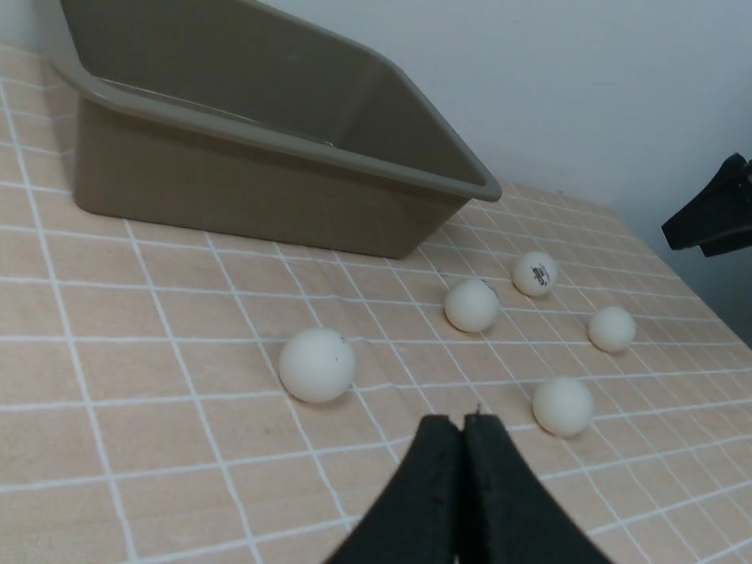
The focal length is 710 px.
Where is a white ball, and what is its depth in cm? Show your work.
Pixel: (318, 353)
Edge pixels: (279, 365), (356, 365)
Apparent size = 356 - 279 = 77 px
Actual size ≈ 3.8 cm
Depth = focal length * actual size / apparent size = 710 * 3.8 / 77 = 35.0 cm
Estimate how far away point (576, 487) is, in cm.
43.6
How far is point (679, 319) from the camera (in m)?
0.79
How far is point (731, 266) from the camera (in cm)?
118.1
